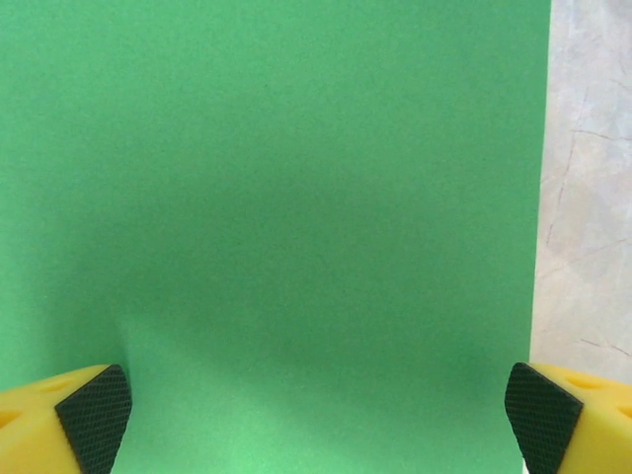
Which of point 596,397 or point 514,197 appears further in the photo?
point 514,197

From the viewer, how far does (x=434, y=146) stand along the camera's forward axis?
0.291ft

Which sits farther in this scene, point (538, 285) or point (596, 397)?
point (538, 285)

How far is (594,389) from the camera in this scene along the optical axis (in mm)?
74

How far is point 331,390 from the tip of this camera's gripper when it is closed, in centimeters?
0.6

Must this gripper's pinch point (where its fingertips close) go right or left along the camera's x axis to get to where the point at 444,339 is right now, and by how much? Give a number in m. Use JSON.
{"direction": "right", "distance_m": 0.032}

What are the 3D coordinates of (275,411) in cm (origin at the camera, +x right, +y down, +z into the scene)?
(-0.9, 4.3, 9.7)

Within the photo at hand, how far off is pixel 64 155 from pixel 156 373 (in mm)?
55

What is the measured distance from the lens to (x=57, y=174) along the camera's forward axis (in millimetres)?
86

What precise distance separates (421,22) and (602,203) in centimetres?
6.1

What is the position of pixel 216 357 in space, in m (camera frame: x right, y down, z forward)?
(-0.023, 0.029, 0.094)

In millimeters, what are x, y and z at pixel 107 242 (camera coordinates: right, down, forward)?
(-47, 1, 89)

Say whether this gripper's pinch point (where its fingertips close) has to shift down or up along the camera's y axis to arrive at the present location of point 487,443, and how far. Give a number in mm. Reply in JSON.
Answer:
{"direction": "down", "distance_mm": 19}

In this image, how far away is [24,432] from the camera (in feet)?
0.208

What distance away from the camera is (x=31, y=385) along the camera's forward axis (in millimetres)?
79

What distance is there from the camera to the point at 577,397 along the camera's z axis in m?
0.071

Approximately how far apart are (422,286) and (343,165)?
35 mm

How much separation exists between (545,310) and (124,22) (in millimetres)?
118

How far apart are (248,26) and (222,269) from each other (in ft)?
0.177

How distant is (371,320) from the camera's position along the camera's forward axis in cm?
9.5

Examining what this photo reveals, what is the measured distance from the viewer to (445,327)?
0.096m

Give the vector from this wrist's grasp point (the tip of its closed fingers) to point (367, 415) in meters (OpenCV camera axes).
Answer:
(0.013, 0.010, 0.006)

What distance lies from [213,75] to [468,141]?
2.33 inches

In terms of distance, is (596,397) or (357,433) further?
(357,433)

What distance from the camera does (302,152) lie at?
0.088m
